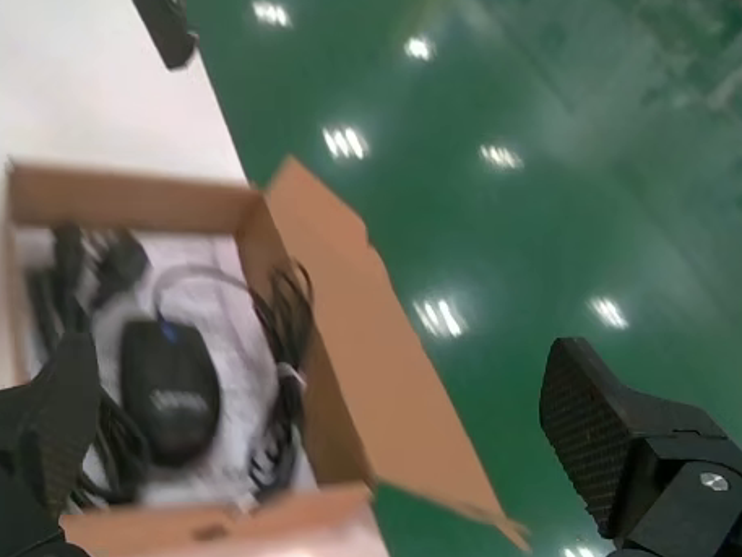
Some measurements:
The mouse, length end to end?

3.3 in.

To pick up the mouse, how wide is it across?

2.2 in.

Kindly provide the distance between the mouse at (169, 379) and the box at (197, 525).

3.4 in.

